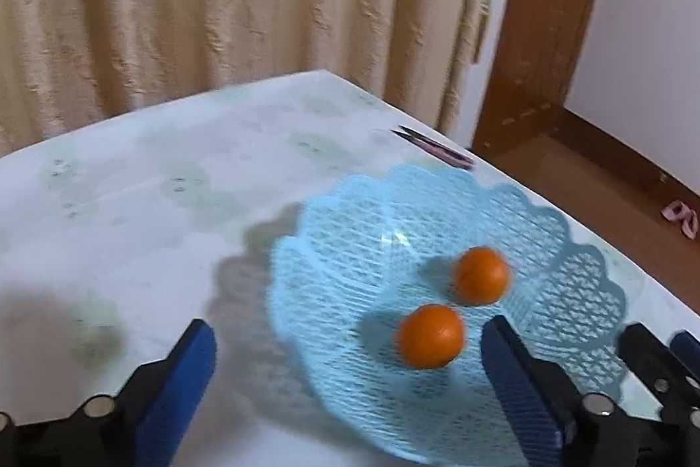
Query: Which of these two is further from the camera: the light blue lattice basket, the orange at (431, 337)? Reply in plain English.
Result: the light blue lattice basket
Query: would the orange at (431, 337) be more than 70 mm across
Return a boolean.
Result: false
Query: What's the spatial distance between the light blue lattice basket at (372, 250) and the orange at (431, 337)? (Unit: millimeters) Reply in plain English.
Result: My estimate is 89 mm.
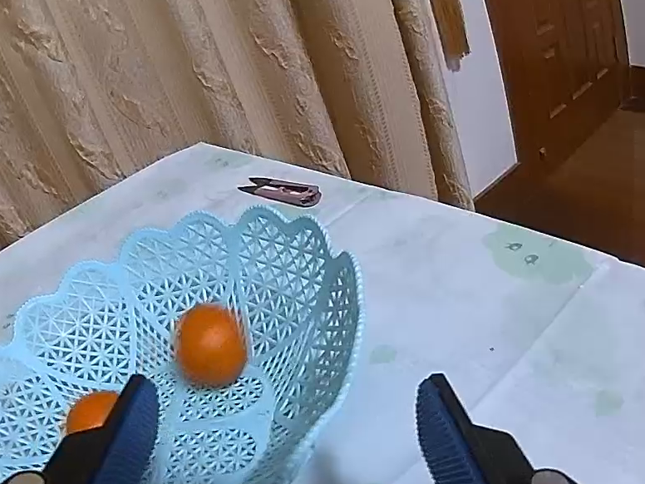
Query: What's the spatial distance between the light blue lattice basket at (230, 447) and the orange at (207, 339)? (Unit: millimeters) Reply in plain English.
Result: My estimate is 48 mm.
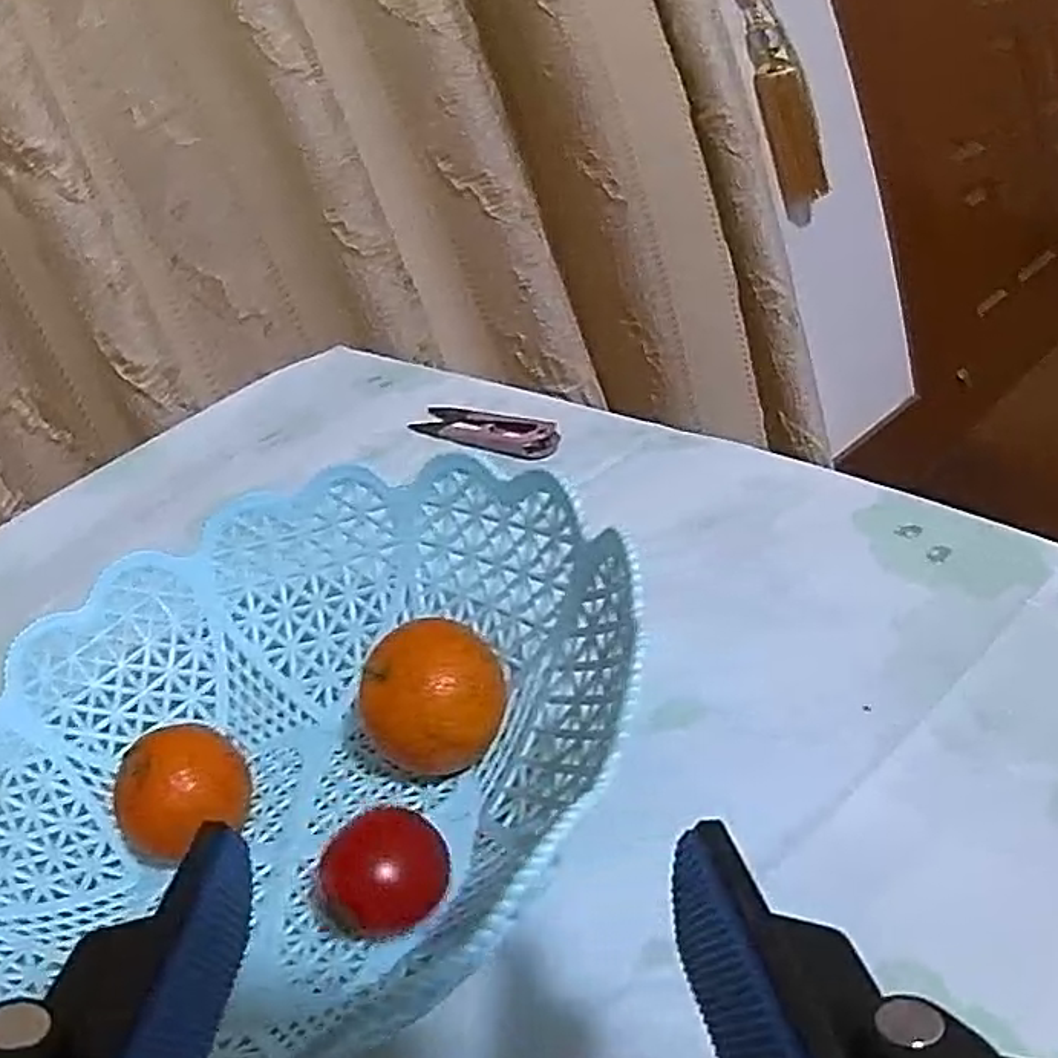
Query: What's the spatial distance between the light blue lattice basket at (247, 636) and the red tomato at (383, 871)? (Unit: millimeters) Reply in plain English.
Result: My estimate is 126 mm.
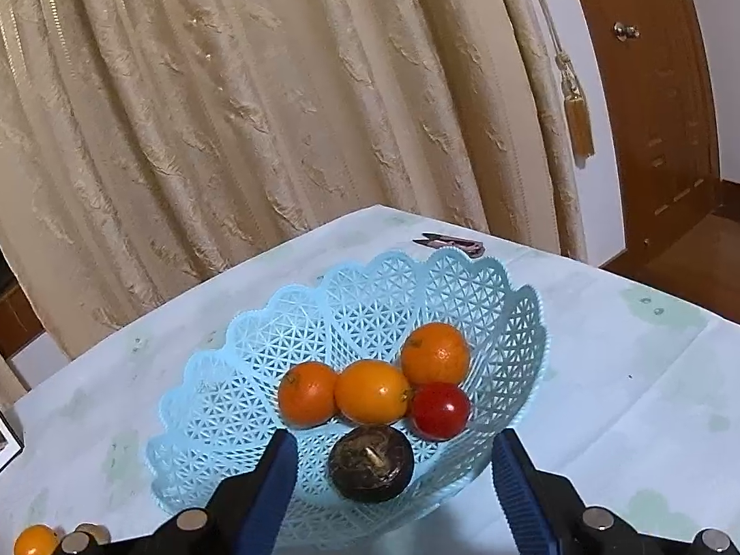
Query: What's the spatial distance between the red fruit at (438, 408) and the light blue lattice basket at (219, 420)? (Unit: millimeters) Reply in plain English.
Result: My estimate is 136 mm.
